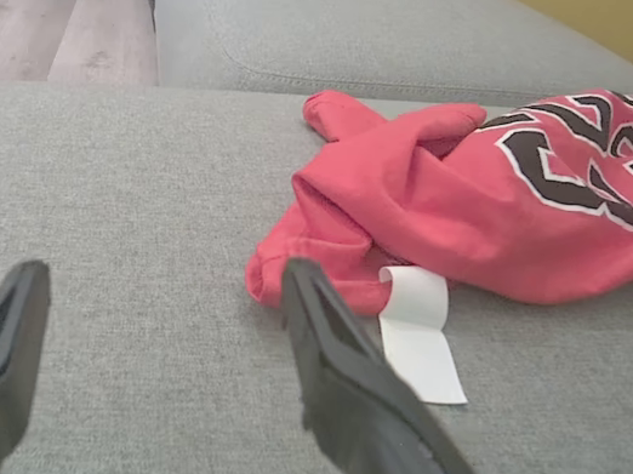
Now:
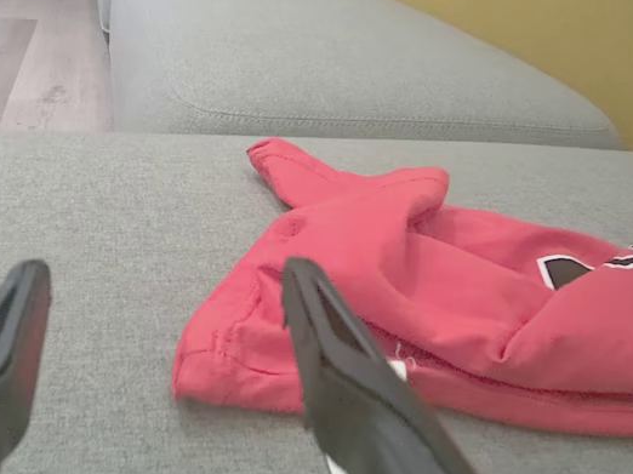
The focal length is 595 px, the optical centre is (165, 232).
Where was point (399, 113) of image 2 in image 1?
[453, 80]
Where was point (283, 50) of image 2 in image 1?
[336, 14]
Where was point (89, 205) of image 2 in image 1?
[155, 148]
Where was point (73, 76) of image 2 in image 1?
[116, 42]
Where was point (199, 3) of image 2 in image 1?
out of view
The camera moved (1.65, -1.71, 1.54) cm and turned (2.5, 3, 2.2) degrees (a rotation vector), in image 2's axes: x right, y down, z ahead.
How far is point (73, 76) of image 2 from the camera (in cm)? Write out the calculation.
Match in image 1: (116, 42)
Lens distortion: small
Without the rotation = (116, 42) rotated by (-2.5, -3, -2.2) degrees = (79, 72)
Shift in x = 79 - 73 = 6 px, too small to triangulate
Depth ≈ 170.1 cm
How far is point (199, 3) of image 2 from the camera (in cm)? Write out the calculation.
Match in image 1: out of view, so can't triangulate
Depth ≈ 92.8 cm
